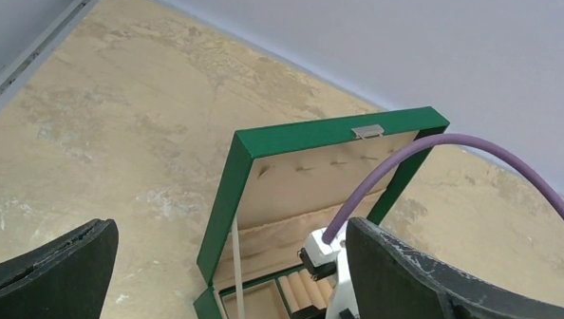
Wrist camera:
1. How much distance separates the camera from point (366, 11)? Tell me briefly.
Measured from the camera, point (366, 11) is 66.2 centimeters away.
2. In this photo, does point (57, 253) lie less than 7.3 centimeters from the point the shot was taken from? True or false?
False.
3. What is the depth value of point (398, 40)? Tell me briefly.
The scene depth at point (398, 40) is 69.2 centimeters.
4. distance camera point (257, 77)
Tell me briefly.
The distance between the lens and point (257, 77) is 66.8 centimeters.
